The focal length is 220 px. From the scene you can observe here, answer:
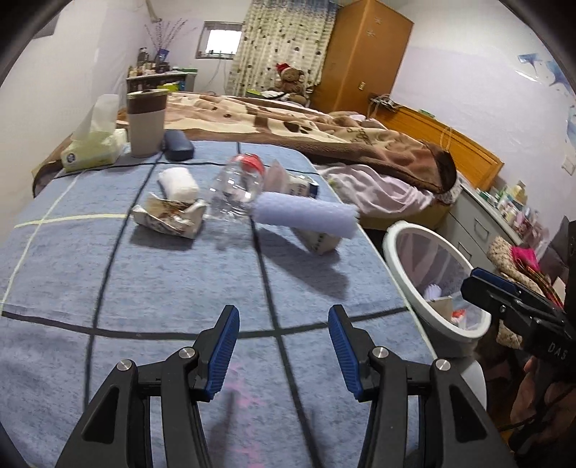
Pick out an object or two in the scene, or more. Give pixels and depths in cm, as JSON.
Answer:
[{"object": "small carton", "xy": [319, 243], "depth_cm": 25.1}, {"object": "blue checked cloth", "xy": [144, 287], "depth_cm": 17.1}, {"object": "milk-type carton", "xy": [299, 183], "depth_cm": 27.9}]

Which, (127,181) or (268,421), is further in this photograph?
(127,181)

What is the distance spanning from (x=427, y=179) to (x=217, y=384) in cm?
104.5

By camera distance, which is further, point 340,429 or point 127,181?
point 127,181

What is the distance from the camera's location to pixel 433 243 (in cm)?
38.2

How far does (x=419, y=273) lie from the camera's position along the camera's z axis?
1.386ft

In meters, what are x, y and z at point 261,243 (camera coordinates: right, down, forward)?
(-0.027, -0.010, 0.250)

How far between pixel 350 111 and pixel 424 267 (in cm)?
201.7

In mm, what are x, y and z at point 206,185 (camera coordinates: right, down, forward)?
(-120, -103, 313)

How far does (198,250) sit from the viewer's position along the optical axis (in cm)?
22.0

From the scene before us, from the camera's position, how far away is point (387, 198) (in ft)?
2.305

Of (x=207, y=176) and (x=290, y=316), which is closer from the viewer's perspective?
(x=290, y=316)

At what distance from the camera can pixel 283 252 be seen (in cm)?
24.7

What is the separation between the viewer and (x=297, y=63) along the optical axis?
6.359ft

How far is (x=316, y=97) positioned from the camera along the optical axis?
84.61 inches

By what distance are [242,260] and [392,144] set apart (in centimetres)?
107.7

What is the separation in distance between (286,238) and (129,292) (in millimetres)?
183

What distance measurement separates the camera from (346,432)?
121mm
